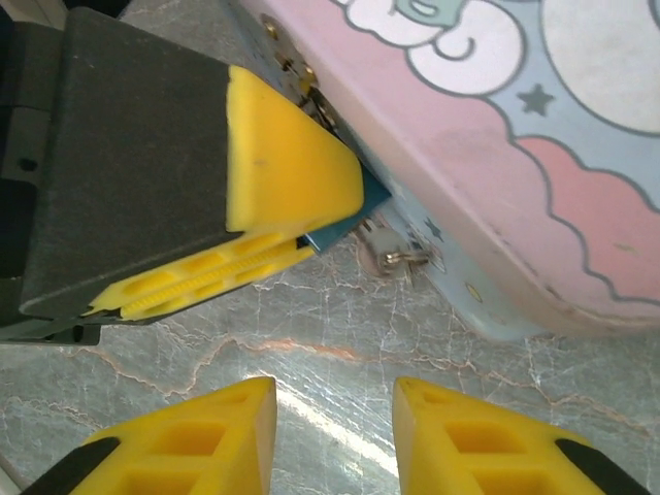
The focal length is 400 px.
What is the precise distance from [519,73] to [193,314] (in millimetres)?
205

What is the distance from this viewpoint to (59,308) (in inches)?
2.81

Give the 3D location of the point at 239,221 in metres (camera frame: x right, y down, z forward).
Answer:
(-0.017, -0.004, 0.074)

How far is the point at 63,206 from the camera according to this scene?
6.9cm

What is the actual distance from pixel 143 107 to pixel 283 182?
0.030 m

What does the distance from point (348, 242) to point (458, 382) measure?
0.078m

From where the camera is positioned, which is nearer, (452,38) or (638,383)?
(452,38)

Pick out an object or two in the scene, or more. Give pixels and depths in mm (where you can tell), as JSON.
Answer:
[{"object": "tin", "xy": [536, 206], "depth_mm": 65}, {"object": "padlock", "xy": [386, 248]}]

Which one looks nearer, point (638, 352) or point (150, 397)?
point (638, 352)

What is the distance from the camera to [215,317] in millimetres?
221

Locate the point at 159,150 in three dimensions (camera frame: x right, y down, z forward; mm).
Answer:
(-33, -18, 75)

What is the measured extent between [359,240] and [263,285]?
0.187 feet

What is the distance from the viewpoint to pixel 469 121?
7.0 centimetres

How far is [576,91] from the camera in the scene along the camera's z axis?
2.62 inches

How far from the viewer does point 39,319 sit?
72 mm

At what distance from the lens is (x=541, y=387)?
156 millimetres

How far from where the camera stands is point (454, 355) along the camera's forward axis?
0.556 feet

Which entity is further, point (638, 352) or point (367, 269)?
point (367, 269)
